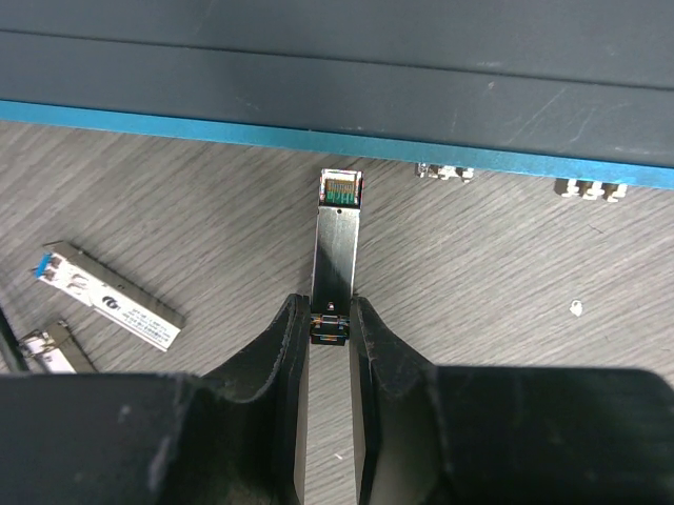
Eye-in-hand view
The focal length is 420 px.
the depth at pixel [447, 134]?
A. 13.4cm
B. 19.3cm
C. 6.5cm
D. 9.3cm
D
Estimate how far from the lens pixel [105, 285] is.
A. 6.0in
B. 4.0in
A
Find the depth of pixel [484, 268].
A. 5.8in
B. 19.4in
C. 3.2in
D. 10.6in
A
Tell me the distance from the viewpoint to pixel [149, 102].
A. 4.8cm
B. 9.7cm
B
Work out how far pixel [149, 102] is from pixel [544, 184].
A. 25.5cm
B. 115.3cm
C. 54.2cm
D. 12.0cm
D
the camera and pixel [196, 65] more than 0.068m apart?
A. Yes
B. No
A
